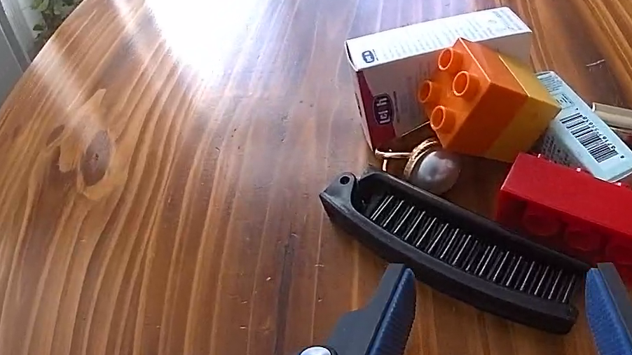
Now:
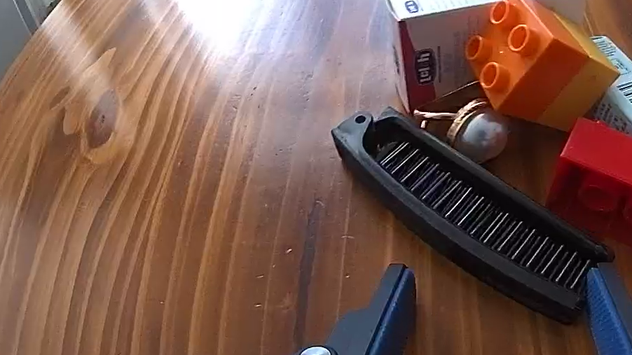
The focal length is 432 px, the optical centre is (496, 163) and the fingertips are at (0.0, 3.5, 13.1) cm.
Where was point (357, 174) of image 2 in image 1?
[326, 210]
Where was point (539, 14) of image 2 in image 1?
[482, 59]
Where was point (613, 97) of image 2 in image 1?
[556, 130]
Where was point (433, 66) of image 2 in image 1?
[391, 108]
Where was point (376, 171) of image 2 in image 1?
[342, 207]
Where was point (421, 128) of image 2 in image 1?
[380, 169]
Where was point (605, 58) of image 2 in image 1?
[547, 94]
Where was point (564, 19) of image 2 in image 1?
[508, 60]
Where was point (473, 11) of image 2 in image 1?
[423, 58]
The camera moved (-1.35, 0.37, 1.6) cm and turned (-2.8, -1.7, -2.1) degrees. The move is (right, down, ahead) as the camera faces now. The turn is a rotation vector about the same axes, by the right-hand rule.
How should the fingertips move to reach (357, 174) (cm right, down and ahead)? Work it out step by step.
In image 1: (326, 210)
Lens distortion: too large to triangulate
Depth ≈ 14.8 cm
Right of the camera = (x − centre x) × depth / focal length = (357 − 496) × 14.8 / 432 = -4.8 cm
Down from the camera = (y − centre y) × depth / focal length = (174 − 163) × 14.8 / 432 = 0.4 cm
From the fingertips = (right, down, depth) − fingertips = (-4.8, 0.4, 14.8) − (0.0, 3.5, 13.1) = (-4.8, -3.1, 1.7) cm
Would closing now pinch that exact spot? no
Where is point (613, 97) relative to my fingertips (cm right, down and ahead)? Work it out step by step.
In image 1: (556, 130)
Lens distortion: too large to triangulate
Depth ≈ 15.3 cm
Right of the camera ≈ 4.3 cm
Down from the camera ≈ -2.4 cm
From the fingertips = (right, down, depth) − fingertips = (4.3, -2.4, 15.3) − (0.0, 3.5, 13.1) = (4.3, -5.9, 2.2) cm
Would closing now pinch that exact spot? no
